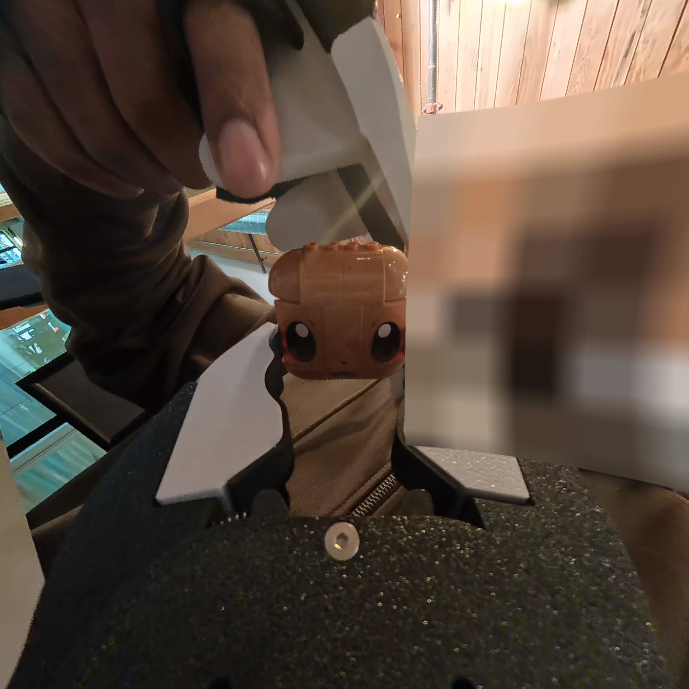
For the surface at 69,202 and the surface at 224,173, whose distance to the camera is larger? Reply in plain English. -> The surface at 69,202 is more distant.
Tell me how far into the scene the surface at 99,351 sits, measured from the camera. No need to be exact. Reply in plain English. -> It's roughly 10 inches from the lens.
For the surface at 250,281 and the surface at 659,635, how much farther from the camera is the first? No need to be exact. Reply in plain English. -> by 145 inches
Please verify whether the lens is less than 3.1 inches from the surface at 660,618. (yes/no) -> no
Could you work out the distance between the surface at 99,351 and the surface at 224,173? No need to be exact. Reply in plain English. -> 10 inches
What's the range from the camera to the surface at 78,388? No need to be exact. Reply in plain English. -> Looks like 27 inches.
